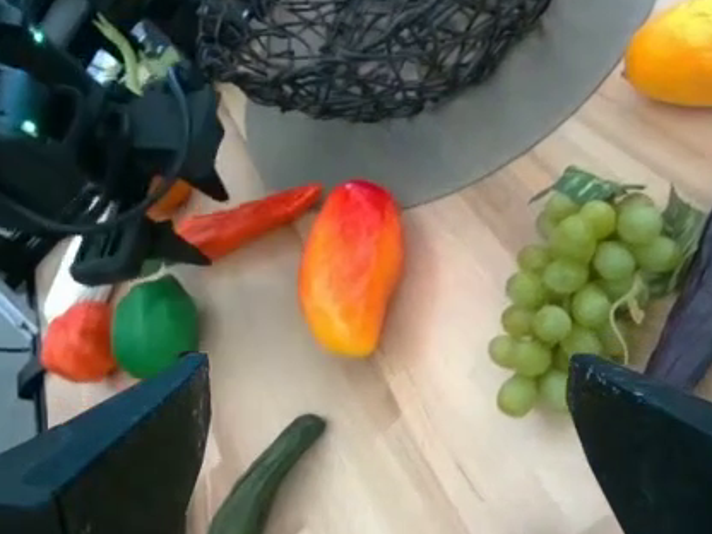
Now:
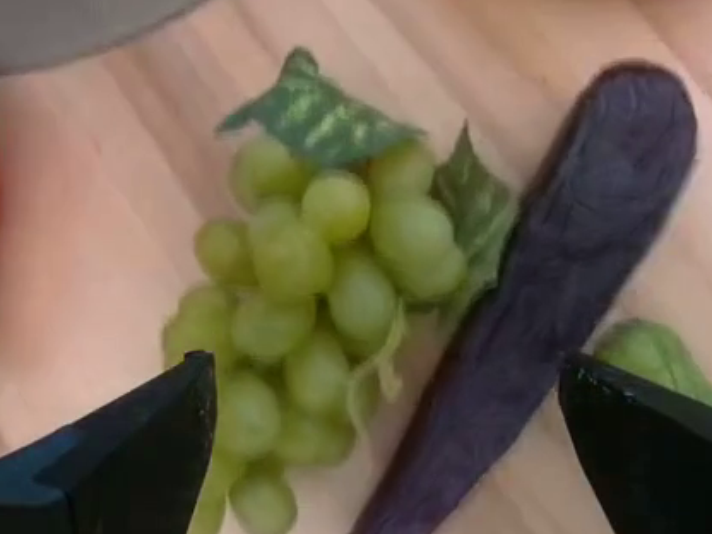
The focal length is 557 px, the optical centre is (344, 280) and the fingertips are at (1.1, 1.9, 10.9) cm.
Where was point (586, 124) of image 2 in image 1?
out of view
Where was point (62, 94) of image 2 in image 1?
[438, 213]
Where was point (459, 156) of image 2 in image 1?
[671, 204]
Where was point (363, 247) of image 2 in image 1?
[613, 239]
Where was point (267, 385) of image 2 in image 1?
[562, 309]
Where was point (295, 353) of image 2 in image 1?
[578, 292]
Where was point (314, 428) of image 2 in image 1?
[589, 337]
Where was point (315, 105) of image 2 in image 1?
[582, 179]
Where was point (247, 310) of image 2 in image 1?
[551, 268]
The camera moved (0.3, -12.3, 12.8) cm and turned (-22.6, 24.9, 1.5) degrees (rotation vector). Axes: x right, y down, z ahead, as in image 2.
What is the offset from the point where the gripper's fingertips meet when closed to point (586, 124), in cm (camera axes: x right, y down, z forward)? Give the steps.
In image 1: out of view, so can't triangulate
Depth by eye ≈ 13.8 cm
Right of the camera = (x - centre x) * depth / focal length = (586 - 344) * 13.8 / 557 = 6.0 cm
Down from the camera = (y - centre y) * depth / focal length = (124 - 280) * 13.8 / 557 = -3.9 cm
Offset = (right, down, depth) - fingertips = (6.0, -3.9, 13.8) - (1.1, 1.9, 10.9) = (4.9, -5.8, 2.9) cm
Would the fingertips close on that exact spot? no
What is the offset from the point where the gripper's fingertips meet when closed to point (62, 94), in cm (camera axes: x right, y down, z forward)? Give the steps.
In image 1: (438, 213)
Lens distortion: small
Corrected for the turn = (438, 213) rotated by (22.6, -24.9, -1.5) degrees = (178, -43)
Disparity in y = -43 - 94 = -137 px
Pixels from centre = -43 - 280 = -323 px
Depth = (focal length * move down - pixels from centre * move ahead) / disparity = (557 * (-12.3) - (-323) * 12.8) / (-137) = (-6851.1 - (-4134.4)) / (-137) = -2716.7 / (-137) = 19.8 cm
Right of the camera = (x - centre x) * depth / focal length = (62 - 344) * 19.8 / 557 = -10.0 cm
Down from the camera = (y - centre y) * depth / focal length = (94 - 280) * 19.8 / 557 = -6.6 cm
Offset = (right, down, depth) - fingertips = (-10.0, -6.6, 19.8) - (1.1, 1.9, 10.9) = (-11.1, -8.5, 8.9) cm
Would the fingertips close on that exact spot? no
